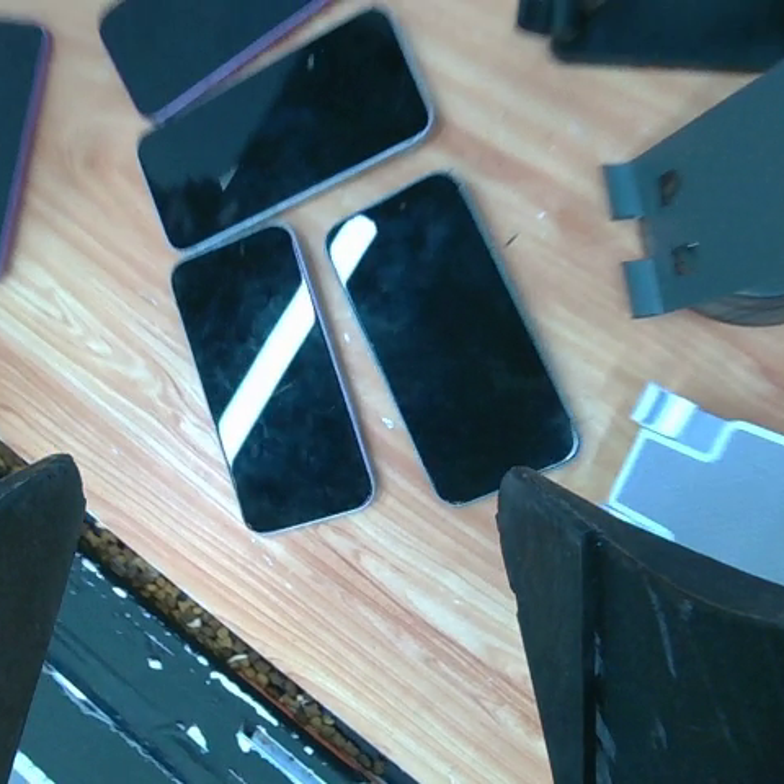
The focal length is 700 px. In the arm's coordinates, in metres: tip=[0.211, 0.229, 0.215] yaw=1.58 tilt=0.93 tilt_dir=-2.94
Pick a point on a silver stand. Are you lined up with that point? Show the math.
Silver stand: at (779, 508)
Going straight down, the gripper lands at: (408, 435)
Offset right in the picture ~ 0.133 m
Offset up in the picture ~ -0.021 m
Picture right, in the arm's axes = (cos(yaw), sin(yaw)) = (cos(1.58), sin(1.58)) = (-0.009, 1.000)
Picture up, in the arm's axes = (-sin(yaw), cos(yaw)) = (-1.000, -0.009)
Move = offset right * picture right + offset up * picture up = 0.133 * (-0.009, 1.000) + (-0.021) * (-1.000, -0.009) = (0.020, 0.133) m
New position = tip + move = (0.211, 0.229) + (0.020, 0.133) = (0.231, 0.362) m
Length of the move = sqrt(0.020**2 + 0.133**2) = 0.134 m
Lined up (within 0.02 m)? 0.134 >= 0.02, so no
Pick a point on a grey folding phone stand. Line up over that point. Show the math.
Grey folding phone stand: at (758, 203)
Going straight down, the gripper lands at: (408, 435)
Offset right in the picture ~ 0.132 m
Offset up in the picture ~ 0.085 m
Picture right, in the arm's axes = (cos(yaw), sin(yaw)) = (cos(1.58), sin(1.58)) = (-0.009, 1.000)
Picture up, in the arm's axes = (-sin(yaw), cos(yaw)) = (-1.000, -0.009)
Move = offset right * picture right + offset up * picture up = 0.132 * (-0.009, 1.000) + 0.085 * (-1.000, -0.009) = (-0.086, 0.131) m
New position = tip + move = (0.211, 0.229) + (-0.086, 0.131) = (0.125, 0.360) m
Length of the move = sqrt((-0.086)**2 + 0.131**2) = 0.157 m
Lined up before the move (within 0.02 m)? 0.157 >= 0.02, so no
